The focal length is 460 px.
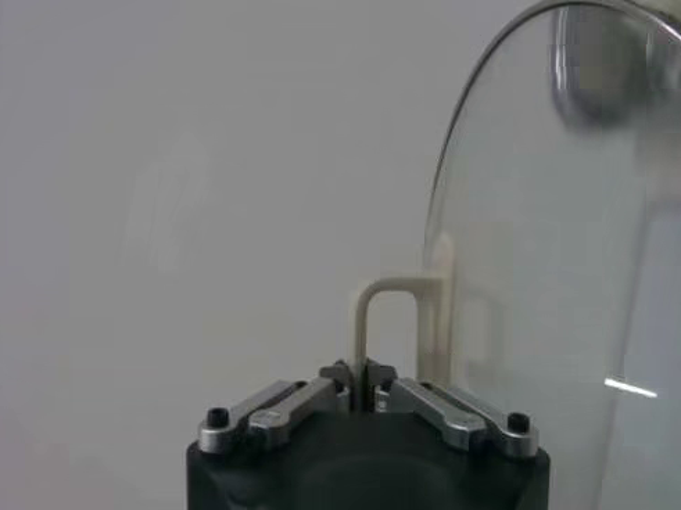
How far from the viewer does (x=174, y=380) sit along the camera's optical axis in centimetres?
58.7

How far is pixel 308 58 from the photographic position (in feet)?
1.850

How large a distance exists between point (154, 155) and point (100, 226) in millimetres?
118

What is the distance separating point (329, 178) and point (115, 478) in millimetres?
484

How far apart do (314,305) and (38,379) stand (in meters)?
0.387

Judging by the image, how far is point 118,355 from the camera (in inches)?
23.35

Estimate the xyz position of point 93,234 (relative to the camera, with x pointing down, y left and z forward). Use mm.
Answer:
(-26, 324, 594)

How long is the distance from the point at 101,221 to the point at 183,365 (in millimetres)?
217

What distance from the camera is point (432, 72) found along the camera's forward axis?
1.823 feet

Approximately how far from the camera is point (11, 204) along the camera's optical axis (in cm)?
59.8

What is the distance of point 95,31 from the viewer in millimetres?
584

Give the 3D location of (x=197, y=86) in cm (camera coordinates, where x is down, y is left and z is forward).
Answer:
(-21.4, 18.2, 57.7)

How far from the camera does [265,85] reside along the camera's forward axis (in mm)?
570

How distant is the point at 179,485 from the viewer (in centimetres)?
59.3

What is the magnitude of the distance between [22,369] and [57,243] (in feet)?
0.580

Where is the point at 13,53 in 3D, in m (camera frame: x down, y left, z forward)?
(-0.264, 0.430, 0.591)

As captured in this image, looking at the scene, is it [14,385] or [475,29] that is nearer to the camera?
[475,29]

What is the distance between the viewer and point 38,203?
59.8 cm

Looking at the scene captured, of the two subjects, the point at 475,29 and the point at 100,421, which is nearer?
the point at 475,29

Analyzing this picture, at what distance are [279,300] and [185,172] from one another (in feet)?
0.667
